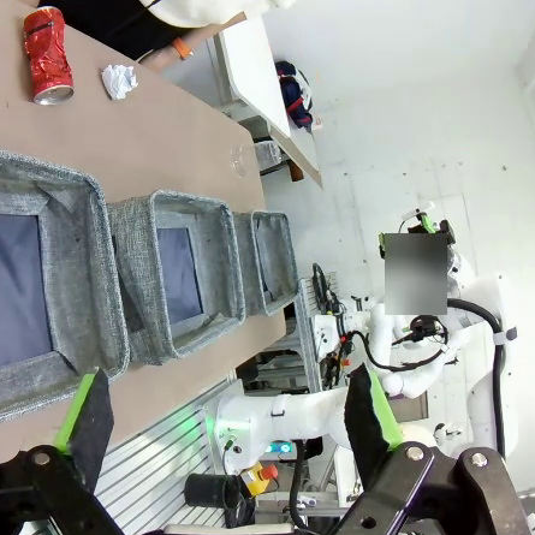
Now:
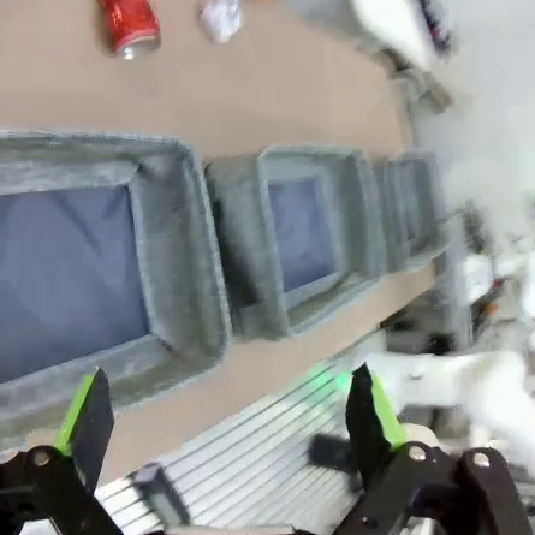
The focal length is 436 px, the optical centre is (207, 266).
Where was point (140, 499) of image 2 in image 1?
[38, 528]
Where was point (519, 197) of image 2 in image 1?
[362, 264]
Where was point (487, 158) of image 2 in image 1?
[335, 226]
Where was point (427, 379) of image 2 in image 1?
[288, 415]
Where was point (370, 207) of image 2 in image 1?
[234, 255]
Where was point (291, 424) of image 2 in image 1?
[167, 465]
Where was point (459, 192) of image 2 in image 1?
[308, 259]
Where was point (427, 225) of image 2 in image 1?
[281, 277]
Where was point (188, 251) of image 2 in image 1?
[89, 277]
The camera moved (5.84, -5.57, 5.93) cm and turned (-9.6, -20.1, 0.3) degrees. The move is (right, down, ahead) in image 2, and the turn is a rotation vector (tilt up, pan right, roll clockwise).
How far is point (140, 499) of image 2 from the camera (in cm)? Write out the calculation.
Match in image 1: (38, 528)
Lens distortion: too large to triangulate
Depth ~ 56.6 cm
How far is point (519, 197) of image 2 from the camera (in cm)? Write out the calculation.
Match in image 1: (362, 264)
Lens distortion: too large to triangulate
Depth ~ 277.4 cm
